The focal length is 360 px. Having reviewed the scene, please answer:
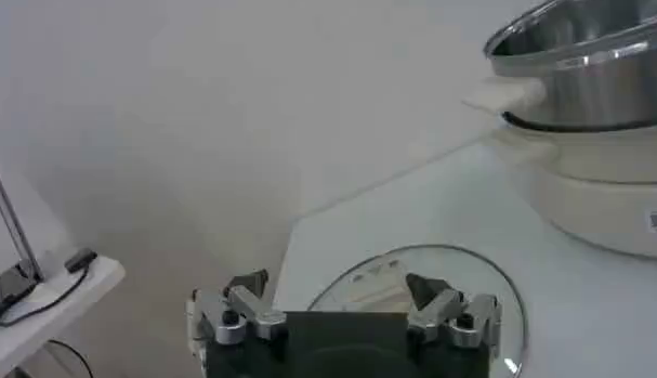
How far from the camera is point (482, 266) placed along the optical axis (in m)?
0.438

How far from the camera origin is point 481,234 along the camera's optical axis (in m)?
0.491

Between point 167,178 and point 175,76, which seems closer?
point 175,76

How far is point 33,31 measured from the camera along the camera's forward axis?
65.8 centimetres

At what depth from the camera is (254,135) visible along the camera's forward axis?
74.1cm

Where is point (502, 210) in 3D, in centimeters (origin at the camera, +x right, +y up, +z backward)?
(24.7, -3.1, -51.0)

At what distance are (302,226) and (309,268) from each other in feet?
0.569

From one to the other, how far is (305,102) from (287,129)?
68 mm

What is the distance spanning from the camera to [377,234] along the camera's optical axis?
0.619 metres

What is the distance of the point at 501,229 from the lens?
18.89 inches

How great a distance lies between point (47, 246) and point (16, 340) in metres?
0.647

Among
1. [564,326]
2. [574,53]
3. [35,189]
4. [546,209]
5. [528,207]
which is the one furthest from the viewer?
[35,189]

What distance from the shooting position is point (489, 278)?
0.416m

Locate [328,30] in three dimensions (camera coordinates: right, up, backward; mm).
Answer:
(0, 285, -643)

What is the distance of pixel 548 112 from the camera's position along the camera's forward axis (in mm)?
319

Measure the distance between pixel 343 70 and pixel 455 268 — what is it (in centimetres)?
41.1

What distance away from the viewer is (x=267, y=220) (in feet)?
2.738

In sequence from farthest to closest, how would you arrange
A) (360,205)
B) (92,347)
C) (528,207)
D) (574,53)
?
1. (92,347)
2. (360,205)
3. (528,207)
4. (574,53)

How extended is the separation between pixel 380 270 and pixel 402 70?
1.242ft

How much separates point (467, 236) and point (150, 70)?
64.4 cm

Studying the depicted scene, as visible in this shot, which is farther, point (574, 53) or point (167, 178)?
point (167, 178)

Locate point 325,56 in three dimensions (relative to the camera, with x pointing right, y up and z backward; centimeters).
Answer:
(-0.7, 24.6, -66.4)

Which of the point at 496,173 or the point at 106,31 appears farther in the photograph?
the point at 106,31
